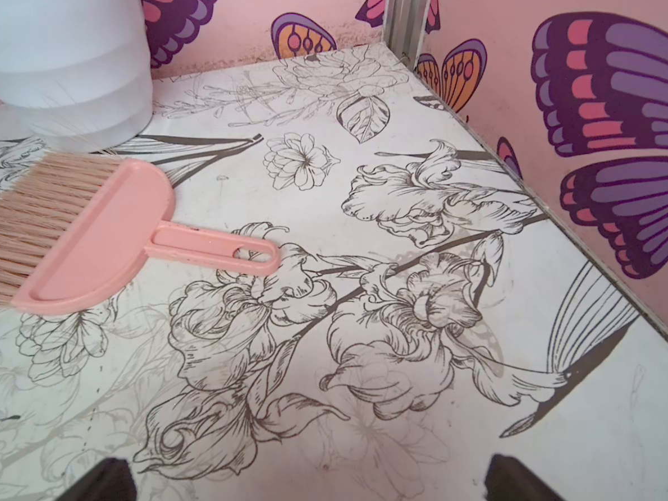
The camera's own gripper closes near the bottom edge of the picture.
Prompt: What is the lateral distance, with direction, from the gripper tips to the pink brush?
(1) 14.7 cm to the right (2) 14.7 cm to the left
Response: 2

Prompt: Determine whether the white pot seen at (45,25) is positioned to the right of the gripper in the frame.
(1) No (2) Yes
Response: 1

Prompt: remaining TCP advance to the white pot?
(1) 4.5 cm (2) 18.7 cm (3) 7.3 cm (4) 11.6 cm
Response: 2

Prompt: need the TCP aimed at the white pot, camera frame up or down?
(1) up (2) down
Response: 1

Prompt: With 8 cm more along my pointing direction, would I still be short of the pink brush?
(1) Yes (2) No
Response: 1

